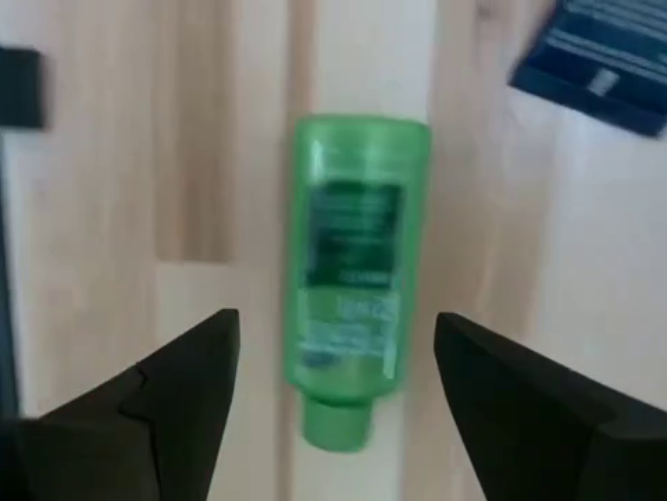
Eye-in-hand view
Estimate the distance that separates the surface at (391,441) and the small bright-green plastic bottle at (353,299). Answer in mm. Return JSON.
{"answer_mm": 66}
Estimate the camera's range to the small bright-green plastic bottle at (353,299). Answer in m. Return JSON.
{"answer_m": 0.124}
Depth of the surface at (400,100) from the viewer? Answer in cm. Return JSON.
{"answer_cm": 14.1}
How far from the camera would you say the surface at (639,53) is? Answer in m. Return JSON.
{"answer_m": 0.125}
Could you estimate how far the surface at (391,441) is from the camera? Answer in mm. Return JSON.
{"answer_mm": 160}
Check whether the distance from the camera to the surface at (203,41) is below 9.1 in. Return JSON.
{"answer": true}
